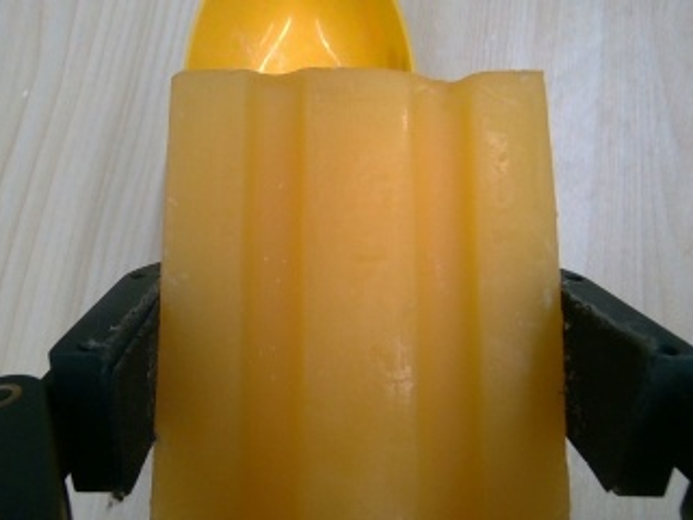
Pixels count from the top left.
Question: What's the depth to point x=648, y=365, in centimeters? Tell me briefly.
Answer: The z-distance from the camera to point x=648, y=365 is 6.8 centimeters.

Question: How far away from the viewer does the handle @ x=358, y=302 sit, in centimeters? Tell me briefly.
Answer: Measured from the camera, the handle @ x=358, y=302 is 7.5 centimeters away.

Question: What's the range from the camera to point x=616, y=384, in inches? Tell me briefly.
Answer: Point x=616, y=384 appears at a camera distance of 2.9 inches.

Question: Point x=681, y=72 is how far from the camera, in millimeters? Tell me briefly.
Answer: The camera sees point x=681, y=72 at a depth of 213 millimeters.

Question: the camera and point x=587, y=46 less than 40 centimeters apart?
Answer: yes

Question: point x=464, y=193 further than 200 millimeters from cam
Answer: no

